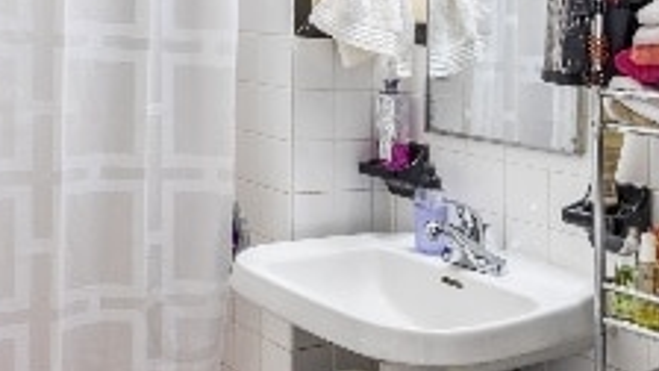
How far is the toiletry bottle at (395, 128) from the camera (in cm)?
219.9
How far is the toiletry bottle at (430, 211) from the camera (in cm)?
203.1
